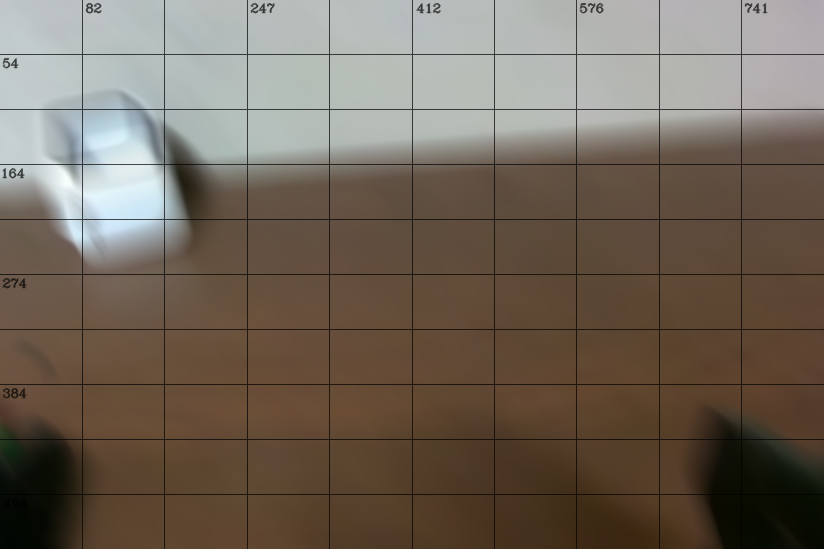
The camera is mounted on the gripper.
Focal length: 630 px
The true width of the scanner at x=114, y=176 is nine centimetres.
